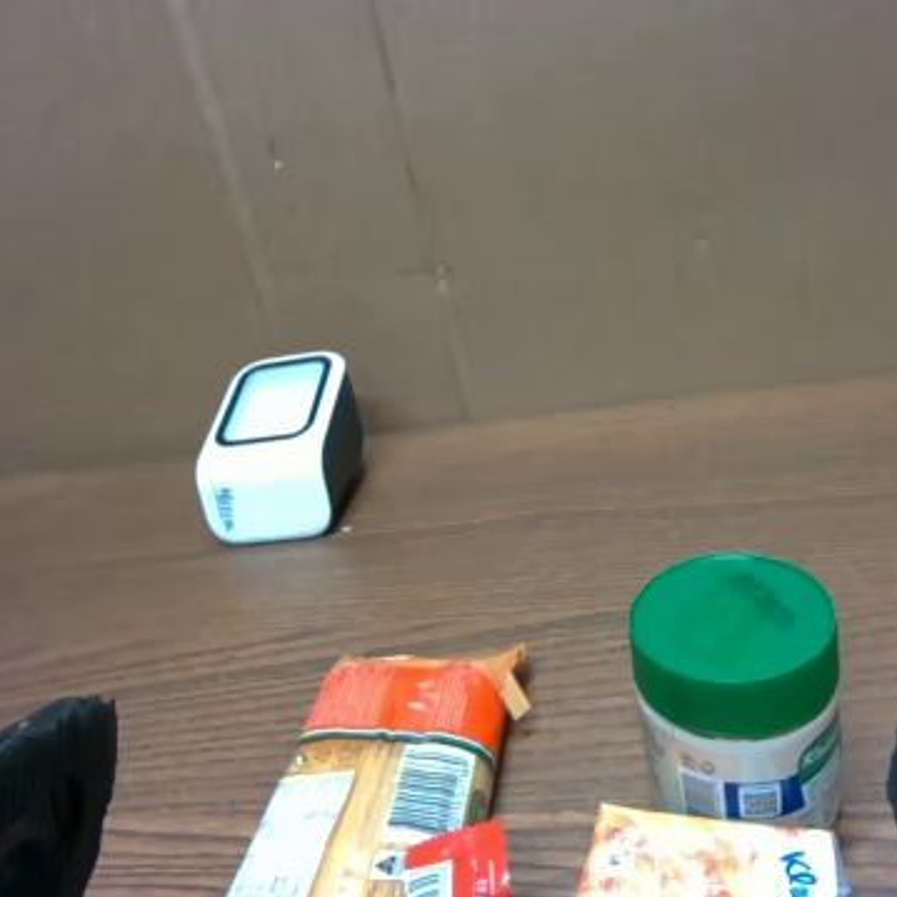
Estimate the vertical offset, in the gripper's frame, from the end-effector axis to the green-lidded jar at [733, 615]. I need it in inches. The up/down offset of the green-lidded jar at [733, 615] from the tool axis, in the gripper frame, is 3.4 inches down.
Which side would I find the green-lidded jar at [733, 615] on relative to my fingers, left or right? The side of the gripper that the green-lidded jar at [733, 615] is on is the right.
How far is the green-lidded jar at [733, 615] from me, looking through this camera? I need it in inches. The green-lidded jar at [733, 615] lies at roughly 10.3 inches from the camera.
